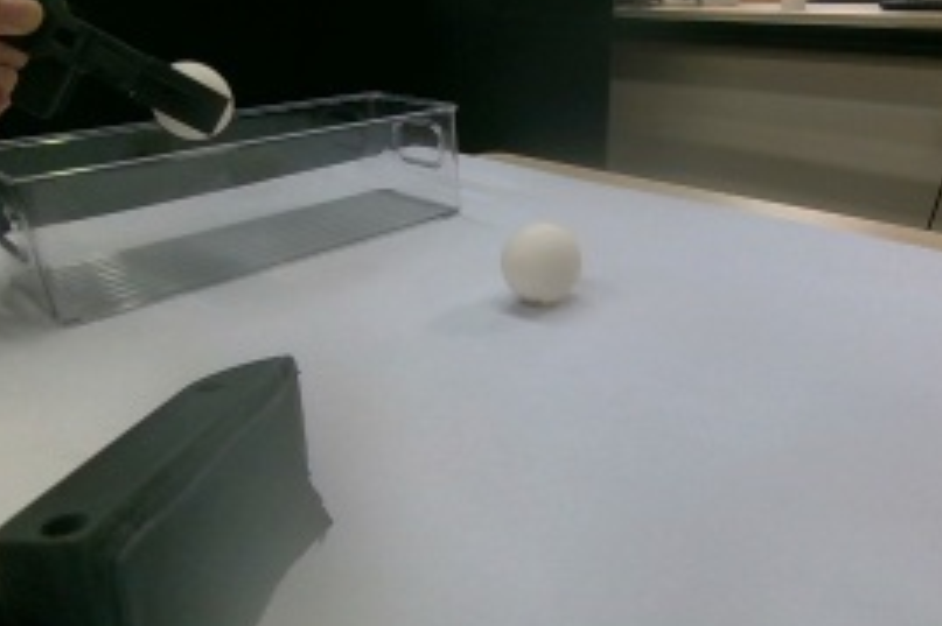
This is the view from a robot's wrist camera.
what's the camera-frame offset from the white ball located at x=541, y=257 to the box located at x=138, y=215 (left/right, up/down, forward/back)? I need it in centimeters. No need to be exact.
20 left, 2 up, 1 forward
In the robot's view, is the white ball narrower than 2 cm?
no
